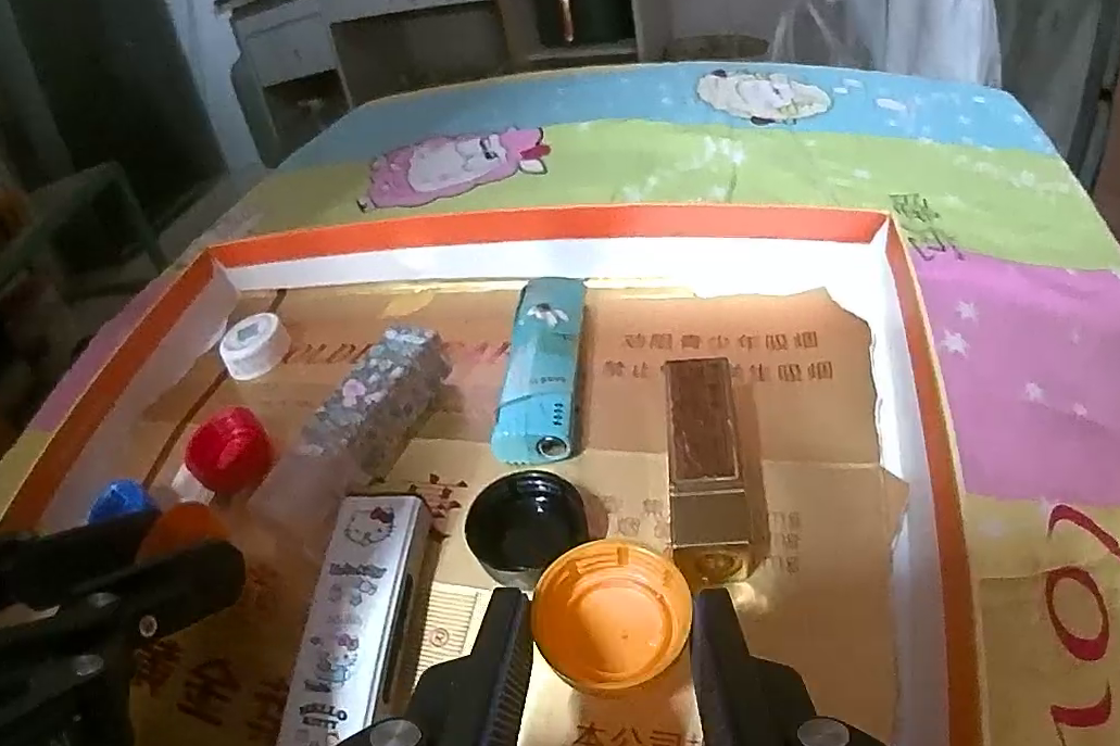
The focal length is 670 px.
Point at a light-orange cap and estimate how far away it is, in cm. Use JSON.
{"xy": [612, 614], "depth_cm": 12.8}
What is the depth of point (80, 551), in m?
0.138
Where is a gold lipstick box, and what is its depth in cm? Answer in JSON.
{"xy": [712, 452], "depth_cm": 16.1}
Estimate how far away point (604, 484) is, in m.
0.182
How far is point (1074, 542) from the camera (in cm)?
15.2
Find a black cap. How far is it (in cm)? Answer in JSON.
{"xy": [524, 520], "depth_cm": 16.4}
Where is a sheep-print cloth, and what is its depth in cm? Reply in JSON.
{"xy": [738, 137], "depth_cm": 33.6}
